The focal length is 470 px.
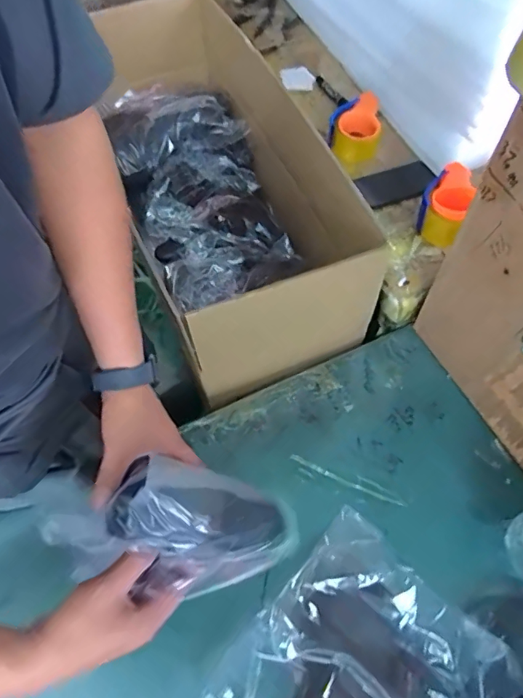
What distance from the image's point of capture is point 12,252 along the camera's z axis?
1.042 ft

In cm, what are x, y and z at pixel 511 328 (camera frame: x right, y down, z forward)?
(31.4, -2.5, 59.6)

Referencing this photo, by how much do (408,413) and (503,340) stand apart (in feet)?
0.607

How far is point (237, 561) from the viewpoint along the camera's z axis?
46.7 centimetres

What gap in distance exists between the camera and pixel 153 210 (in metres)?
0.924

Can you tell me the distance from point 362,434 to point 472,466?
0.528 feet

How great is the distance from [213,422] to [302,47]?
89.9 cm

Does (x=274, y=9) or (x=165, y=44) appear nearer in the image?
(x=165, y=44)

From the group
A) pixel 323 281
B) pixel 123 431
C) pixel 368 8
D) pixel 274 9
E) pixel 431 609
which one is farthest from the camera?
pixel 274 9

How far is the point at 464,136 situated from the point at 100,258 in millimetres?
685

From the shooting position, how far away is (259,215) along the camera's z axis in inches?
39.49

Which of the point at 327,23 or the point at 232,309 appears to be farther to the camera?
the point at 327,23

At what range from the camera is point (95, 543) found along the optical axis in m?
0.474

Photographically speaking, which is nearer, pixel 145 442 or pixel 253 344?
pixel 145 442

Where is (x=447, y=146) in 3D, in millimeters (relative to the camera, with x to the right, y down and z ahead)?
(338, -367, 860)

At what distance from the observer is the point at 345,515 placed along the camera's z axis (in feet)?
2.177

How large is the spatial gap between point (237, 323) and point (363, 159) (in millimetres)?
398

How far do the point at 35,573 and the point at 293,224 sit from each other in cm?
79.3

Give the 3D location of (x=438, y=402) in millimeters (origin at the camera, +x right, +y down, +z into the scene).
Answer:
(276, 84, 738)

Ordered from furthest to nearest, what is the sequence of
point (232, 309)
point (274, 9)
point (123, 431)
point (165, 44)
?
point (274, 9) → point (165, 44) → point (232, 309) → point (123, 431)

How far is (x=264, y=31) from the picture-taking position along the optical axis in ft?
3.738

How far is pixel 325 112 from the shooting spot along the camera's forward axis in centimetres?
102.2

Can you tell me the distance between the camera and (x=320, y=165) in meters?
0.792
